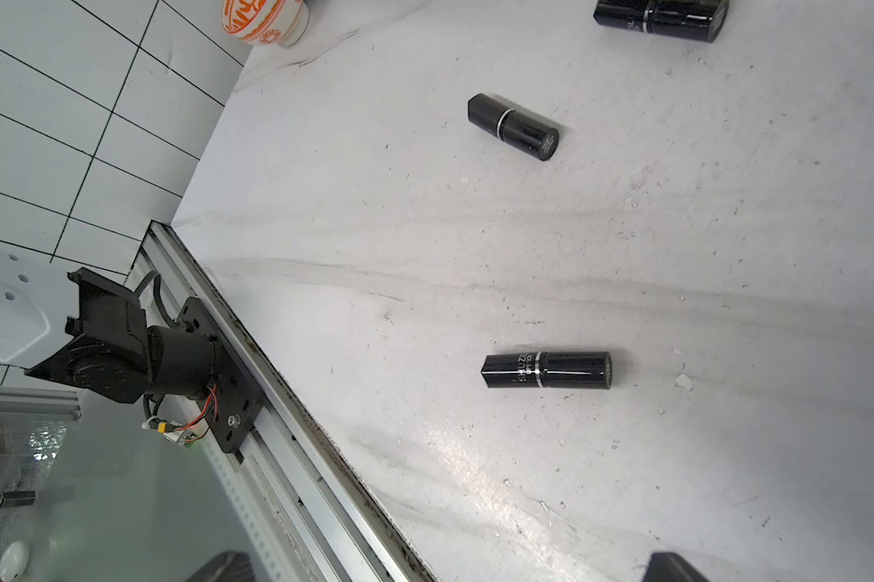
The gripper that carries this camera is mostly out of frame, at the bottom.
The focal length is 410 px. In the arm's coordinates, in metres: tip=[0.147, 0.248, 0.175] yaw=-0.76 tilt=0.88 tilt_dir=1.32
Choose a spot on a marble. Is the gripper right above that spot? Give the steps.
Marble: at (779, 226)
Going straight down, the gripper lands at: (597, 510)
Offset right in the picture ~ 0.103 m
Offset up in the picture ~ 0.132 m
Picture right, in the arm's axes = (cos(yaw), sin(yaw)) = (cos(-0.76), sin(-0.76)) = (0.725, -0.689)
Picture up, in the arm's axes = (-sin(yaw), cos(yaw)) = (0.689, 0.725)
Move = offset right * picture right + offset up * picture up = 0.103 * (0.725, -0.689) + 0.132 * (0.689, 0.725) = (0.166, 0.025) m
New position = tip + move = (0.147, 0.248) + (0.166, 0.025) = (0.313, 0.273) m
Length of the move = sqrt(0.166**2 + 0.025**2) = 0.168 m
Lined up (within 0.02 m)? 0.168 >= 0.02, so no
